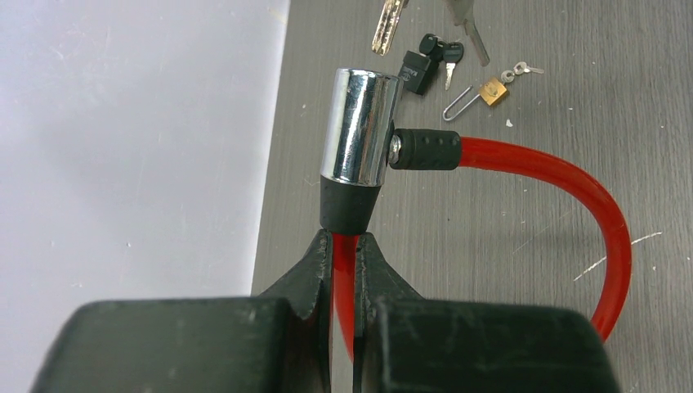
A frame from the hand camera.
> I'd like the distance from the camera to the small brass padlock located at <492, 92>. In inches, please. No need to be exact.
17 in
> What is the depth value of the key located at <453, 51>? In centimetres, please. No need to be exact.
47 cm
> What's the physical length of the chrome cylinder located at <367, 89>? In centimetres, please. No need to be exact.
4 cm
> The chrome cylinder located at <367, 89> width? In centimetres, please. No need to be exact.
2 cm
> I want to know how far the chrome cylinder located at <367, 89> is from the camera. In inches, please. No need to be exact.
5 in
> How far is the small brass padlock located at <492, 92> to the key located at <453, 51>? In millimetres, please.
94 mm
